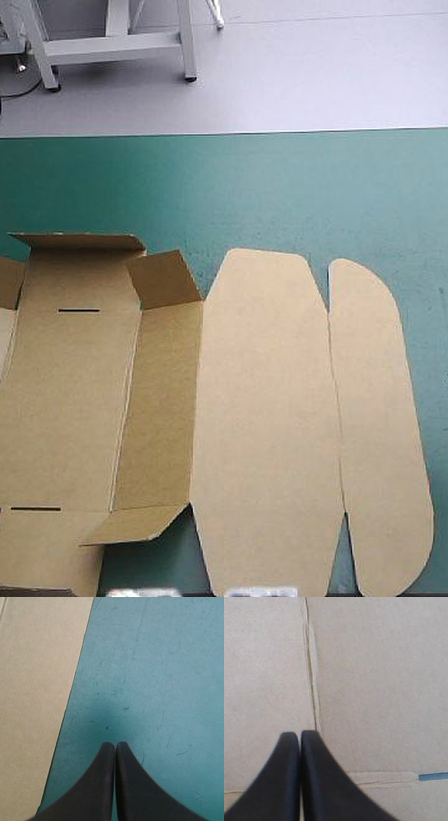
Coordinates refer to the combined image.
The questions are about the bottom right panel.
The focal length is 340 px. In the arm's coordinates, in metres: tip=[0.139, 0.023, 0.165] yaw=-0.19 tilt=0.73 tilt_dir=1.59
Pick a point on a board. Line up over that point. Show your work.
Board: at (236, 657)
Spot straight below the gripper: (330, 771)
Error right in the picture: about -0.069 m
Error up in the picture: about 0.088 m
Picture right, in the arm's axes = (cos(yaw), sin(yaw)) = (cos(-0.19), sin(-0.19)) = (0.982, -0.189)
Picture up, in the arm's axes = (-sin(yaw), cos(yaw)) = (0.189, 0.982)
Move = error right * picture right + error up * picture up = -0.069 * (0.982, -0.189) + 0.088 * (0.189, 0.982) = (-0.051, 0.099) m
New position = tip + move = (0.139, 0.023) + (-0.051, 0.099) = (0.088, 0.122) m
Distance to move = sqrt((-0.051)^2 + 0.099^2) = 0.111 m
Lined up before moving (within 0.02 m)? 0.111 >= 0.02, so no
